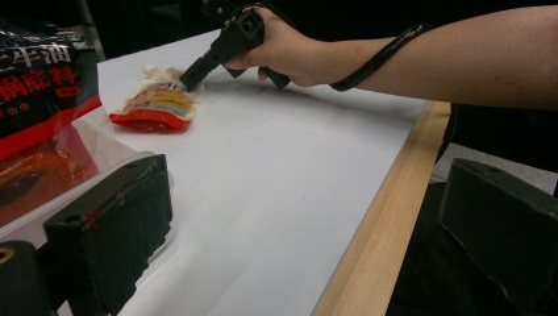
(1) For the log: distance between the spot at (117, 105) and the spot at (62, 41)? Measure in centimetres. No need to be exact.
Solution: Roughly 25 centimetres.
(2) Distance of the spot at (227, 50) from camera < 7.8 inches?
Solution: No.
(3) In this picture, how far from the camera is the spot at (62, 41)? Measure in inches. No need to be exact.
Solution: Roughly 6 inches.
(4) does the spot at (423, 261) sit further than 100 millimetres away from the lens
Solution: Yes.
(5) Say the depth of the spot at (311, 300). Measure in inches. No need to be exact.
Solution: Roughly 7 inches.
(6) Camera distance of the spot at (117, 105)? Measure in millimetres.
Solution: Roughly 372 millimetres.
